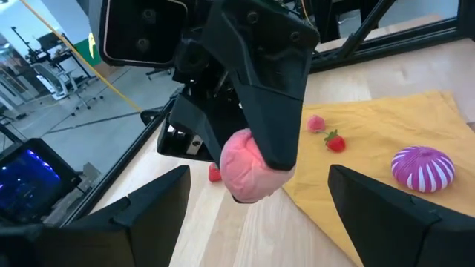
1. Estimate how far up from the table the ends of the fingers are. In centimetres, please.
19.3
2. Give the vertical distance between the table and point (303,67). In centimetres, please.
21.8
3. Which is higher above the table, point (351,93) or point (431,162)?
point (431,162)
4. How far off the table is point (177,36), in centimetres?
25.1
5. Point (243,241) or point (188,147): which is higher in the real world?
point (188,147)
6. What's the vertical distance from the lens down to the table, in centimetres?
27.1
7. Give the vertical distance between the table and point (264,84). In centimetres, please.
22.6
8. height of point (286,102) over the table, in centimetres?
21.6
